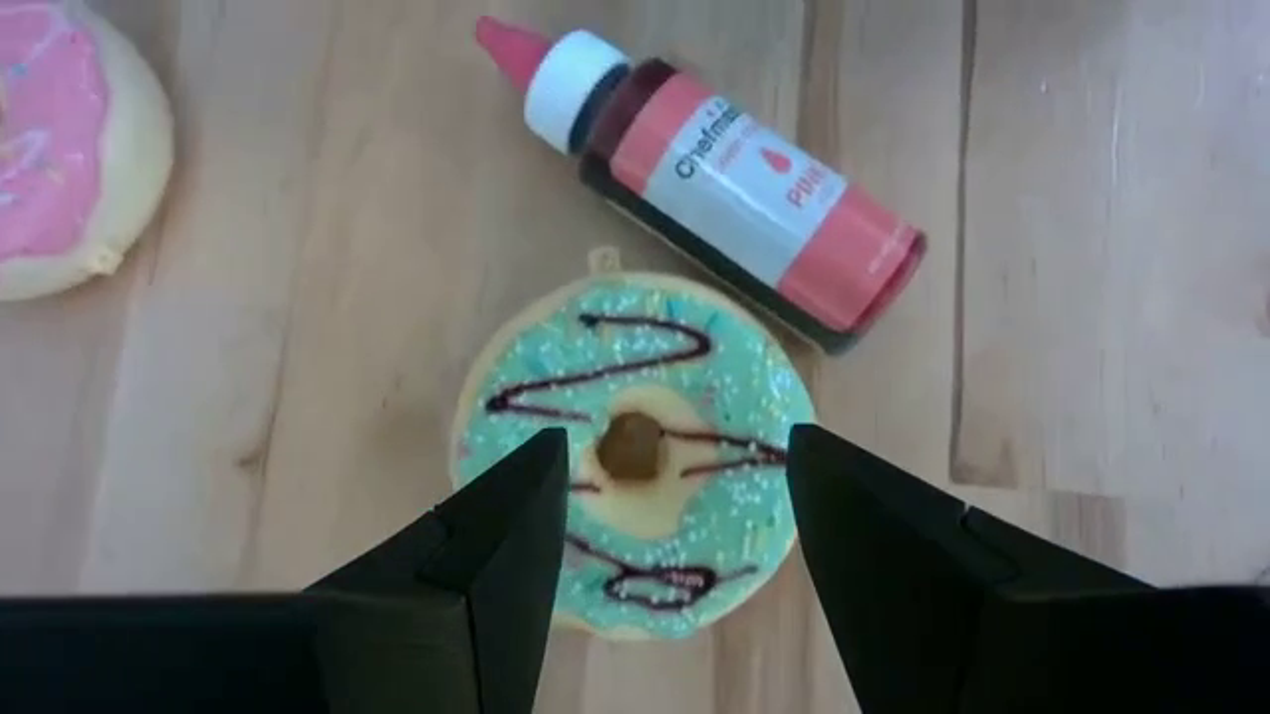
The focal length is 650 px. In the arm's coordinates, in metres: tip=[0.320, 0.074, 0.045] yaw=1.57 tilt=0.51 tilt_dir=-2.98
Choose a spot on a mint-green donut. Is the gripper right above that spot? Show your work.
Mint-green donut: at (634, 461)
Where the gripper would land: (694, 460)
Gap right in the image ≈ -0.013 m
Gap up in the image ≈ 0.000 m
Image right, in the arm's axes = (cos(yaw), sin(yaw)) = (cos(1.57), sin(1.57)) = (0.001, 1.000)
Image up, in the arm's axes = (-sin(yaw), cos(yaw)) = (-1.000, 0.001)
Move = gap right × image right + gap up × image up = -0.013 × (0.001, 1.000) + 0.000 × (-1.000, 0.001) = (0.000, -0.013) m
New position = tip + move = (0.320, 0.074) + (0.000, -0.013) = (0.320, 0.061) m
Length of the move = √(0.000² + (-0.013)²) = 0.013 m
Lined up (within 0.02 m)? 0.013 < 0.02, so yes
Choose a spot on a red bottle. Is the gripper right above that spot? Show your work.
Red bottle: at (735, 179)
Where the gripper would land: (694, 460)
Gap right in the image ≈ 0.009 m
Gap up in the image ≈ 0.059 m
Image right, in the arm's axes = (cos(yaw), sin(yaw)) = (cos(1.57), sin(1.57)) = (0.001, 1.000)
Image up, in the arm's axes = (-sin(yaw), cos(yaw)) = (-1.000, 0.001)
Move = gap right × image right + gap up × image up = 0.009 × (0.001, 1.000) + 0.059 × (-1.000, 0.001) = (-0.059, 0.009) m
New position = tip + move = (0.320, 0.074) + (-0.059, 0.009) = (0.261, 0.083) m
Length of the move = √((-0.059)² + 0.009²) = 0.060 m
Lined up (within 0.02 m)? 0.060 ≥ 0.02, so no
